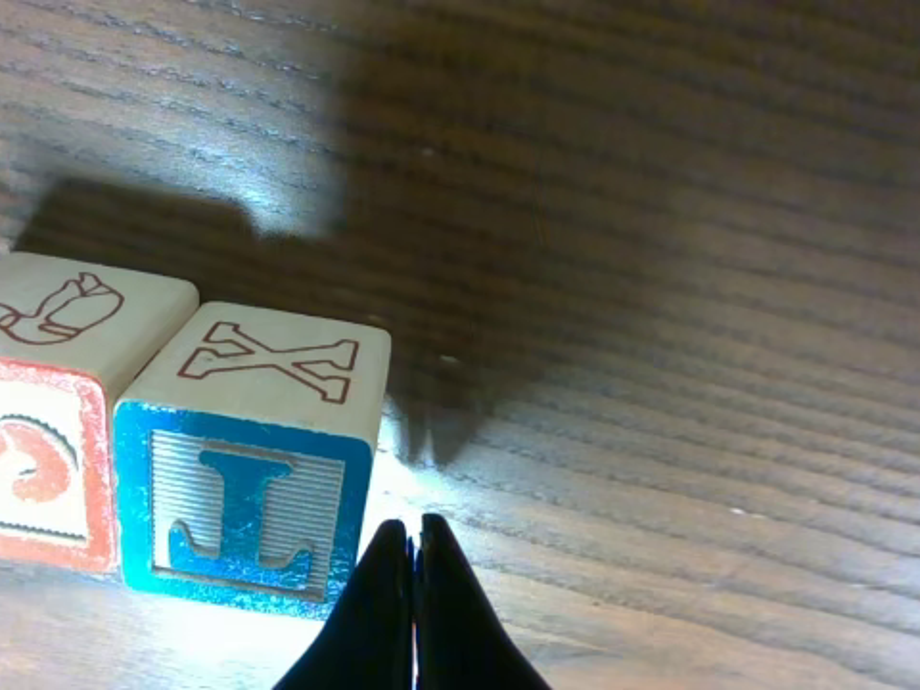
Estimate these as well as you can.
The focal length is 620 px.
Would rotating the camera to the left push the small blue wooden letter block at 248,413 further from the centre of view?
no
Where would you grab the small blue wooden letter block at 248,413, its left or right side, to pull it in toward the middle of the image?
right
